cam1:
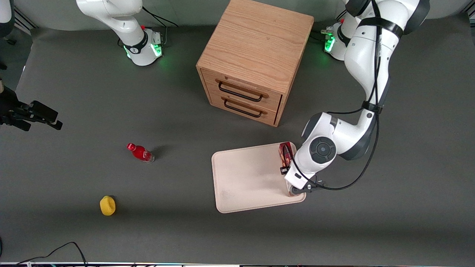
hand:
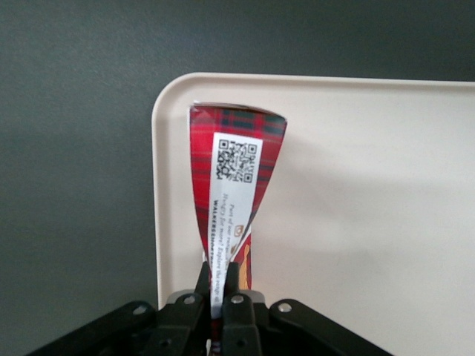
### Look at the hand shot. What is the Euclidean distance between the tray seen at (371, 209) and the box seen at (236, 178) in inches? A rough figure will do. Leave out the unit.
6

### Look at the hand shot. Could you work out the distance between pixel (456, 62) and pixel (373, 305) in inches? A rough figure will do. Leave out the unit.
8

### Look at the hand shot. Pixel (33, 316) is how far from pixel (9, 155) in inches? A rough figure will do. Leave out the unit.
5

